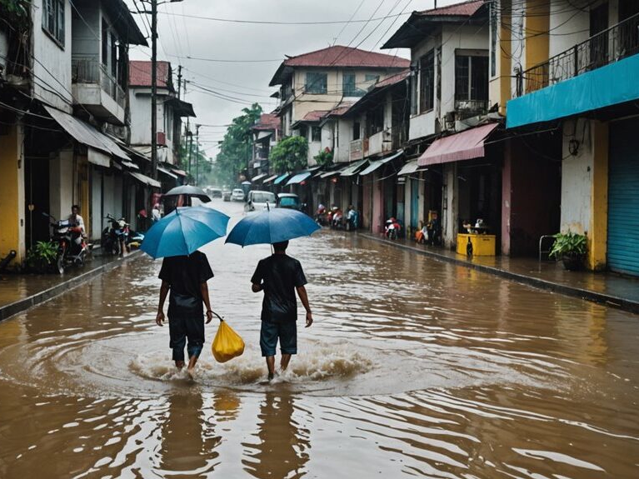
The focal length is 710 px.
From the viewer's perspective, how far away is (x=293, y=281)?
7294 millimetres

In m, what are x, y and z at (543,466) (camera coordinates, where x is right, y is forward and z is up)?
(1.52, 4.87, -1.54)

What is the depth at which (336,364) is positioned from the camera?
7.85 m

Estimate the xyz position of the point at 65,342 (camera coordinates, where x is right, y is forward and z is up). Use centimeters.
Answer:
(-330, 926, -134)

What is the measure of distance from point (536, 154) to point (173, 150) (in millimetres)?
33558

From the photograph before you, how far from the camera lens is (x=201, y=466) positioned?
16.0 feet

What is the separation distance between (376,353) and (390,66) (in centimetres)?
5471

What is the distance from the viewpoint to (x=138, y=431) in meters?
5.61

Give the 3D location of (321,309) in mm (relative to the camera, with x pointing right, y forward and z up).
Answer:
(42, 12236, -1198)

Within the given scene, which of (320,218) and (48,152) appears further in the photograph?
(320,218)

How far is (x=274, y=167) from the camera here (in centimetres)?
6202

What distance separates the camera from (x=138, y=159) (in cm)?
3765

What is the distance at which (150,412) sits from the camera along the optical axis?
612 cm

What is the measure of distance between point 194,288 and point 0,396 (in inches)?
81.0

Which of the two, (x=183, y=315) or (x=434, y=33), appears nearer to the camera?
(x=183, y=315)

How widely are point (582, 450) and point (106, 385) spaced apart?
446cm

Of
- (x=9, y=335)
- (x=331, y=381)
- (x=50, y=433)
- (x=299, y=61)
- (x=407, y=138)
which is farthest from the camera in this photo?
(x=299, y=61)

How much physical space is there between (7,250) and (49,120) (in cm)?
305

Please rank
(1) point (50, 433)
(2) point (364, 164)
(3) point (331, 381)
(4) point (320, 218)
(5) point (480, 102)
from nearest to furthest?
1. (1) point (50, 433)
2. (3) point (331, 381)
3. (5) point (480, 102)
4. (2) point (364, 164)
5. (4) point (320, 218)

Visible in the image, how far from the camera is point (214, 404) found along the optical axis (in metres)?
6.42

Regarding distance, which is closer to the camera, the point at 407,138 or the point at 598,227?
the point at 598,227

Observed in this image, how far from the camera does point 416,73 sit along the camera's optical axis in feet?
98.2

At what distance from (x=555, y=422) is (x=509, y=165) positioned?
55.2 feet
